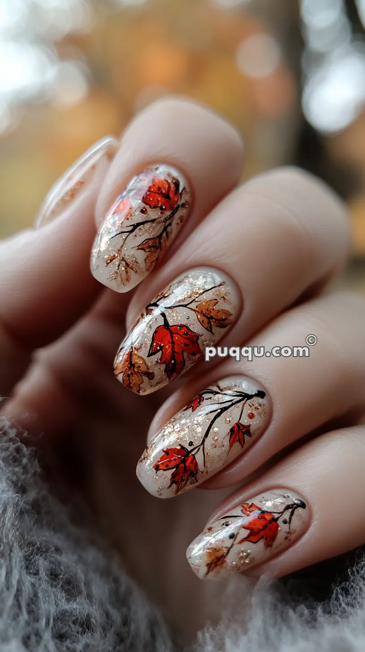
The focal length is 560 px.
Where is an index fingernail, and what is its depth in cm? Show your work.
Pixel: (140, 227)
Edge pixels: (105, 285), (175, 169)
Apparent size = √((175 − 105)² + (285 − 169)²) = 135 px
Actual size ≈ 1.5 cm
Depth = focal length × actual size ÷ apparent size = 560 × 1.5 ÷ 135 = 6.2 cm
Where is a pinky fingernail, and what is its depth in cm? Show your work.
Pixel: (249, 534)
Edge pixels: (192, 566), (305, 503)
Apparent size = √((305 − 192)² + (566 − 503)²) = 129 px
Actual size ≈ 1.3 cm
Depth = focal length × actual size ÷ apparent size = 560 × 1.3 ÷ 129 = 5.6 cm
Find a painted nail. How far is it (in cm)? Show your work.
Pixel: (205, 436)
Edge pixels: (145, 487), (262, 389)
Apparent size = √((262 − 145)² + (487 − 389)²) = 153 px
Actual size ≈ 1.6 cm
Depth = focal length × actual size ÷ apparent size = 560 × 1.6 ÷ 153 = 5.9 cm
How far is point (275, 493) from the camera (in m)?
0.059
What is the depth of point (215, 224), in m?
0.063
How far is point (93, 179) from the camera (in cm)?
6.8
